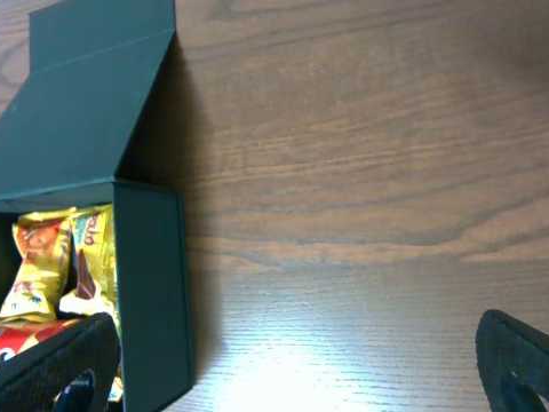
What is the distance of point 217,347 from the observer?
0.33 meters

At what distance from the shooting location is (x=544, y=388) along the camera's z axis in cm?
6.5

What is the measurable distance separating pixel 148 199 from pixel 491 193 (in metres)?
0.26

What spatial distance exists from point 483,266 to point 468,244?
0.059ft

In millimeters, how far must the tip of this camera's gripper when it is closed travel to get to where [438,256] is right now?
209

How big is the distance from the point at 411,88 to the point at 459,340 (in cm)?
19.1

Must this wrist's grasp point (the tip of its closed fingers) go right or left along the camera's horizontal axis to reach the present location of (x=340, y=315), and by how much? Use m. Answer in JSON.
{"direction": "right", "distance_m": 0.048}

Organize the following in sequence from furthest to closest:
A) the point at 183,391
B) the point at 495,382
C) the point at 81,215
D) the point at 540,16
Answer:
the point at 81,215 > the point at 183,391 > the point at 540,16 > the point at 495,382

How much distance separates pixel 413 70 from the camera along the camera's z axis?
28.3 centimetres

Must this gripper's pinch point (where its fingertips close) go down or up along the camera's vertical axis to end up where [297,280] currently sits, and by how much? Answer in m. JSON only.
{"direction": "down", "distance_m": 0.027}

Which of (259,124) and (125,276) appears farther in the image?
(259,124)

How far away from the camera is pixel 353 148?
0.30 m

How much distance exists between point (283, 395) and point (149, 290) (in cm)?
13.9

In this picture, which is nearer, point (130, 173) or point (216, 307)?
point (216, 307)

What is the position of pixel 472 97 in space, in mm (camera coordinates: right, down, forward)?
(147, -80, 266)

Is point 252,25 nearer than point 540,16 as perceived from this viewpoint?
No

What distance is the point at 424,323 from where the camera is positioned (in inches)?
10.58

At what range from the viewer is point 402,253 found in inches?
10.93

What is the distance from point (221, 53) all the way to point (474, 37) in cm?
21.5

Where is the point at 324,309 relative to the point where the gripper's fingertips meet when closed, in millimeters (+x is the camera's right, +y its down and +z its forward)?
(36, 49, 202)

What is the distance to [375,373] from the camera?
0.28 metres

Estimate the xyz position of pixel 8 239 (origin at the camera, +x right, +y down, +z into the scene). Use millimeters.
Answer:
(-274, 35, 393)

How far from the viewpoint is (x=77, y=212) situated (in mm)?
366

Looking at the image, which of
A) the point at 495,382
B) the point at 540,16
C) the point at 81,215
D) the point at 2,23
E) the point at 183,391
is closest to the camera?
the point at 495,382

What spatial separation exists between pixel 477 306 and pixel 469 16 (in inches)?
8.46

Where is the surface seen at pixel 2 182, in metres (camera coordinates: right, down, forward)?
(-0.236, -0.020, 0.332)

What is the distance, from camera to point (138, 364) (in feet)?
0.91
